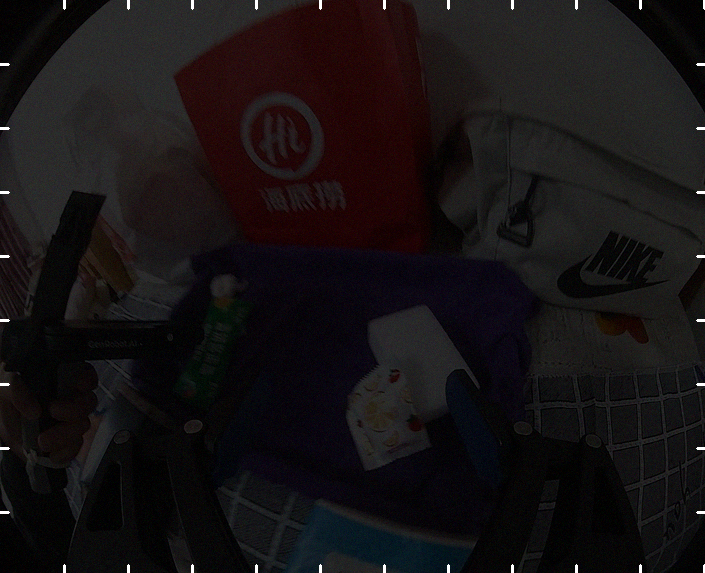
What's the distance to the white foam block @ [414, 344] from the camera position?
18.3 cm.
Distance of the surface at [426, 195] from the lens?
24.7 cm.
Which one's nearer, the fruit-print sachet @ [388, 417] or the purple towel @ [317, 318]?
The fruit-print sachet.
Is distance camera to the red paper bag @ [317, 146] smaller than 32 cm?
Yes.
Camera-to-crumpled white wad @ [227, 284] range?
28.9 cm.
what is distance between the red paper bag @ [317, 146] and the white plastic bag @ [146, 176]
22.0 cm.
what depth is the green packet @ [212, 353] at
23.9 cm.
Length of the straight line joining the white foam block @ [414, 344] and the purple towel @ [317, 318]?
10.7 cm.
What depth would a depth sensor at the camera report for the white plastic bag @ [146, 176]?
22.4 cm.
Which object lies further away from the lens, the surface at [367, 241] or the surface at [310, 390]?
The surface at [367, 241].
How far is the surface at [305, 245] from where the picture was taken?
29.5 cm.
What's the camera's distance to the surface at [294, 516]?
14.3 cm.
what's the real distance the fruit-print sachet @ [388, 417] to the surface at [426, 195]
20.2 cm.
